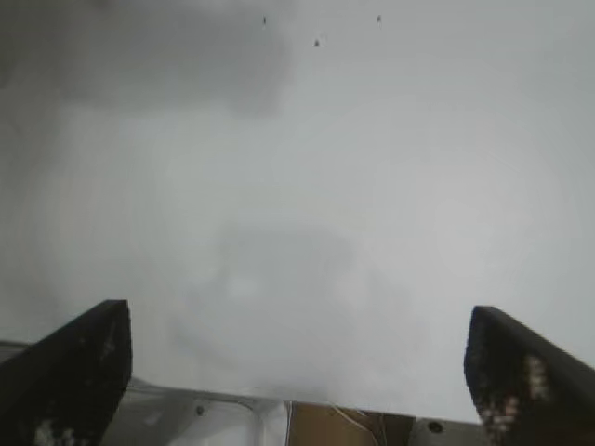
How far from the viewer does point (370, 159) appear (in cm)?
31.5

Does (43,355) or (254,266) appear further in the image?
(254,266)

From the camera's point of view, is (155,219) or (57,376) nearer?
(57,376)

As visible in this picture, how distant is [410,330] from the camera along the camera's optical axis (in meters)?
0.32

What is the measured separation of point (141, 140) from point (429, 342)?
235 mm

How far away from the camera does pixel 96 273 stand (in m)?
0.33

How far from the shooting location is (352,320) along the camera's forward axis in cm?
32.3

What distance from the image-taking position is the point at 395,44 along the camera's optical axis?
0.31 meters

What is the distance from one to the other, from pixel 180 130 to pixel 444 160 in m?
0.17

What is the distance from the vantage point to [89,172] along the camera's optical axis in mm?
324

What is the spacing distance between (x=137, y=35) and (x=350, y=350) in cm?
25.2

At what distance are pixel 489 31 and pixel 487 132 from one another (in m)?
0.06

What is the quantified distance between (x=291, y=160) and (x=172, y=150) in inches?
3.15

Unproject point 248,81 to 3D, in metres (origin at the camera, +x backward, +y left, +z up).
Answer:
(-0.313, 0.034, 0.086)

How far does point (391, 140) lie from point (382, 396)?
17.3cm

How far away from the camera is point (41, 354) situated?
8.9cm

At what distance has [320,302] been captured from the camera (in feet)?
1.06

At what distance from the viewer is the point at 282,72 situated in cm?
31.1

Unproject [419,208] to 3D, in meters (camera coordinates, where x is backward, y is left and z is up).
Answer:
(-0.316, -0.079, 0.003)

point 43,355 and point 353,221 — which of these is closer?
point 43,355

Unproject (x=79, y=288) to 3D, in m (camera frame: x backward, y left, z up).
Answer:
(-0.331, 0.152, -0.052)
